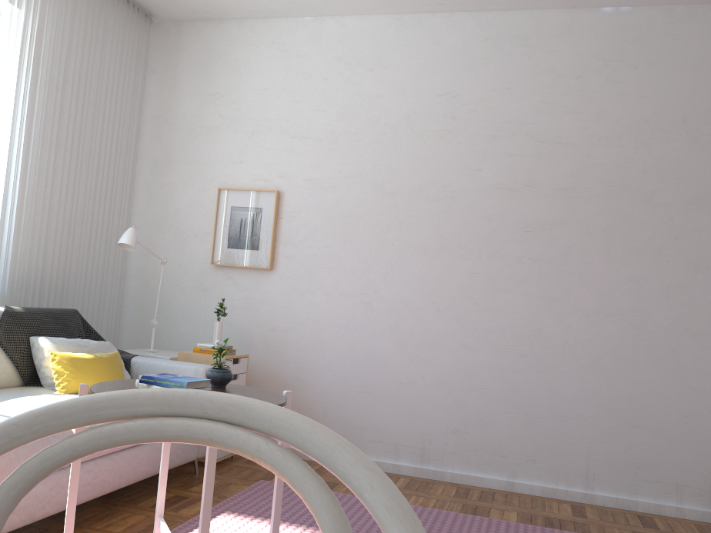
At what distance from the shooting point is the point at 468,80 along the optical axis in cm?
428

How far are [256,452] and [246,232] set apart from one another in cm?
416

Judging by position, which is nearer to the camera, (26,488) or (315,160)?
(26,488)

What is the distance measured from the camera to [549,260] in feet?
13.3

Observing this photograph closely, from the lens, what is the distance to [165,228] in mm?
4751

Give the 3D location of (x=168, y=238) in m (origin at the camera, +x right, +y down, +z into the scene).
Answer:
(-1.30, -0.20, 4.74)

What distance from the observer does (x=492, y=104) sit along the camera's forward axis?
167 inches

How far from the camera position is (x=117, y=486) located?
115 inches

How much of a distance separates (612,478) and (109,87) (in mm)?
3880

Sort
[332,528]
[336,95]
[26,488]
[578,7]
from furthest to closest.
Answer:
[336,95] > [578,7] > [26,488] > [332,528]

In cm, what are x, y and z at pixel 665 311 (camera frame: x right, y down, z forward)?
(175, 26, 388)

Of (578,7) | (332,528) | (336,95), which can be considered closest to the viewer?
(332,528)

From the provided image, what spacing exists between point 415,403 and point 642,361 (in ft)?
4.37

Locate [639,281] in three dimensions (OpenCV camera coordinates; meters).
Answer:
(1.63, 0.08, 3.92)

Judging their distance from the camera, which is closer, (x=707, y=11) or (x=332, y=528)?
(x=332, y=528)

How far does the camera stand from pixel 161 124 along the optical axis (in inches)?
190

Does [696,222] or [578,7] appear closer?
[696,222]

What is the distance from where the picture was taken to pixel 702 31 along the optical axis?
3953mm

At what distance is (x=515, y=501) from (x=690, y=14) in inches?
116

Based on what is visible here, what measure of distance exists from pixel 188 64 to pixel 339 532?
4824 millimetres

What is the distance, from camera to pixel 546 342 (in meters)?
4.03

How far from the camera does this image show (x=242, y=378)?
419 centimetres

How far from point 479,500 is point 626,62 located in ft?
8.75
